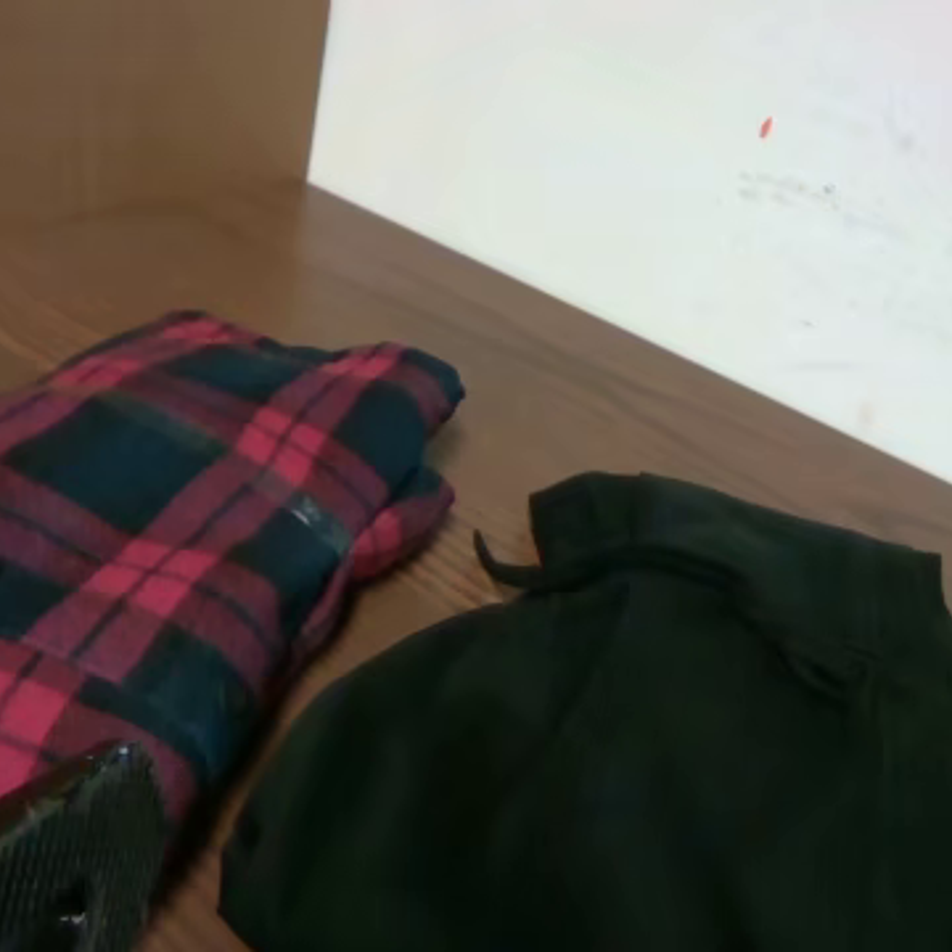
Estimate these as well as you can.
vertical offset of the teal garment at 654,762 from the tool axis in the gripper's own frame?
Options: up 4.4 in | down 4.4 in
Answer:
down 4.4 in
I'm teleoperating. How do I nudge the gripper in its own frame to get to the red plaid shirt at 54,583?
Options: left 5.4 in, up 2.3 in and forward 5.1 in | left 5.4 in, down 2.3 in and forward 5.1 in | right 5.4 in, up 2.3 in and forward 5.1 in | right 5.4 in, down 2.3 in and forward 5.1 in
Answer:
left 5.4 in, down 2.3 in and forward 5.1 in
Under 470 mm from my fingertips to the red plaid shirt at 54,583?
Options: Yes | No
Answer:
Yes
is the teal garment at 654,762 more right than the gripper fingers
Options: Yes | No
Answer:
Yes
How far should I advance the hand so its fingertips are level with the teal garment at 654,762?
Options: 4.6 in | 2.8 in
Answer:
4.6 in
